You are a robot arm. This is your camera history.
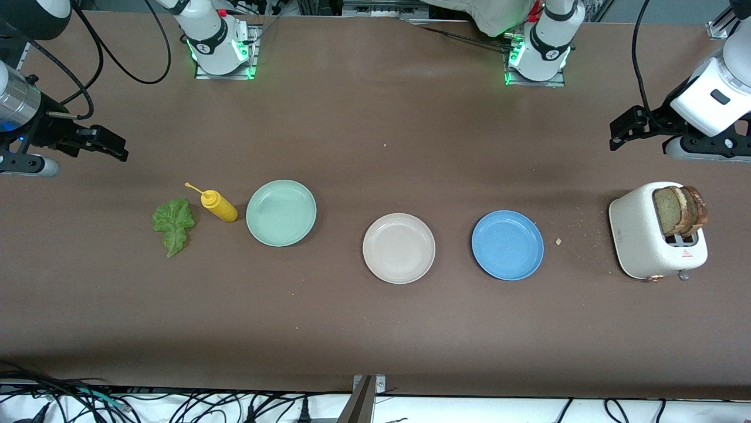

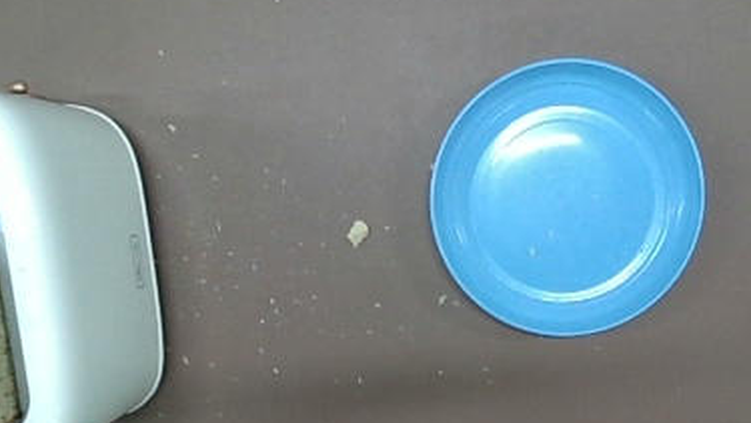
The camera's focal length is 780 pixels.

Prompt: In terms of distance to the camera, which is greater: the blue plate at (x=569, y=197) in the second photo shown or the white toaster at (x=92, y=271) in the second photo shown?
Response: It's the blue plate.

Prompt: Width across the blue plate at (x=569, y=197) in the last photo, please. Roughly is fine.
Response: My estimate is 20 centimeters.

